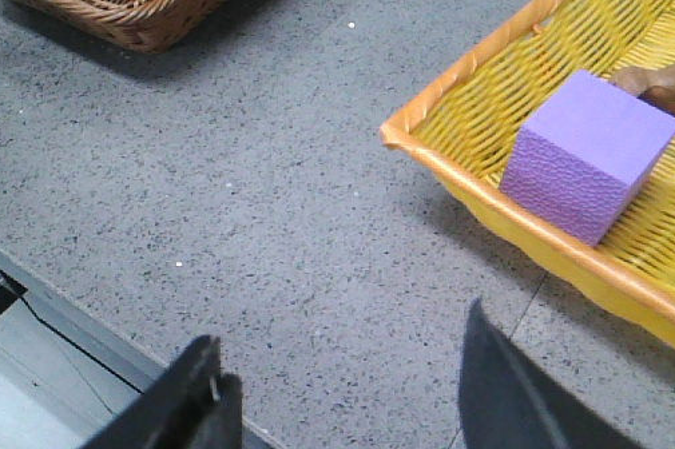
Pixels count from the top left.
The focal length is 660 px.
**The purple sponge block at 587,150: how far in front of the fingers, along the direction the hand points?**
about 21.2 cm

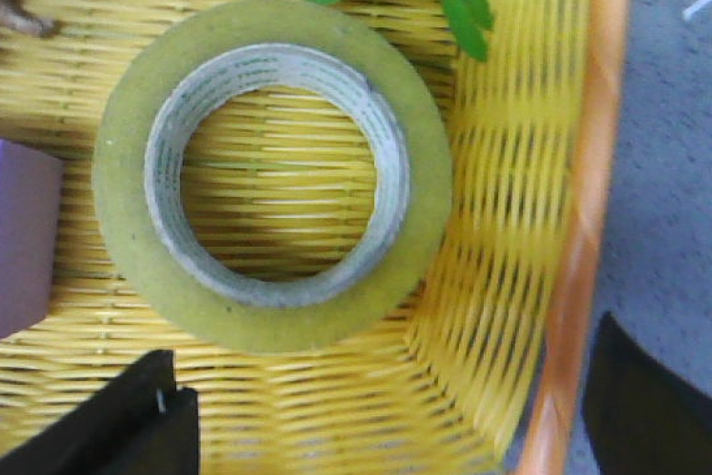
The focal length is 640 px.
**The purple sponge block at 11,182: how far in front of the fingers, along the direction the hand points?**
about 8.8 cm

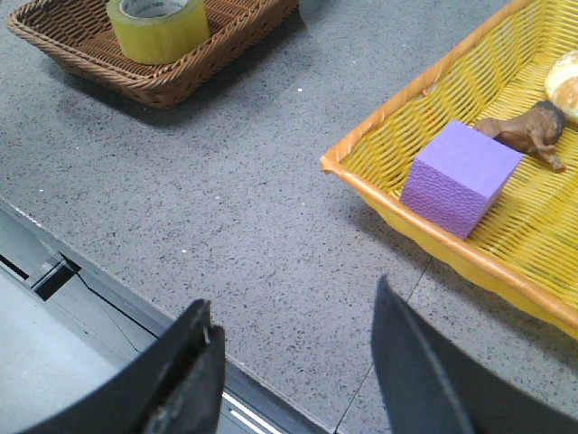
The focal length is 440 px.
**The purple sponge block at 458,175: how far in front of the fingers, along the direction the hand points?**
about 21.2 cm

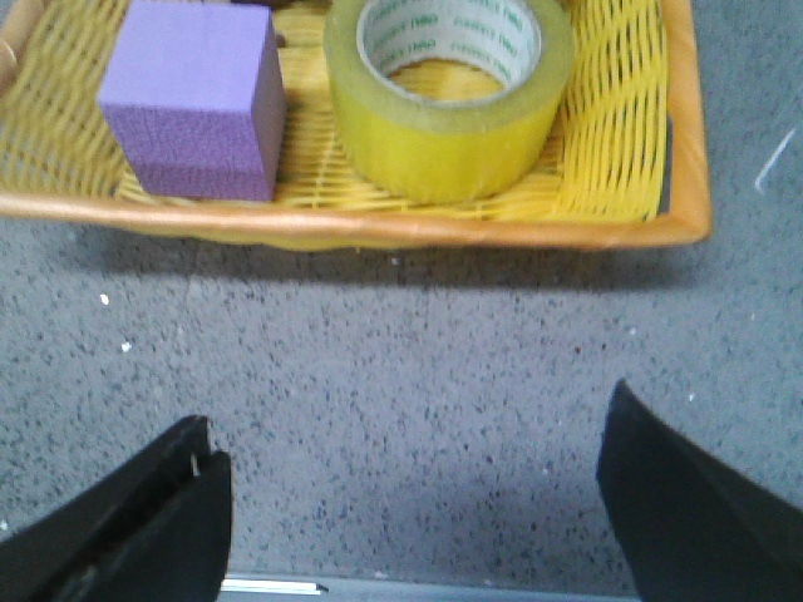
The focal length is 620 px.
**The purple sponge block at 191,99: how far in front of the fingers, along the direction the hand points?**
about 16.0 cm

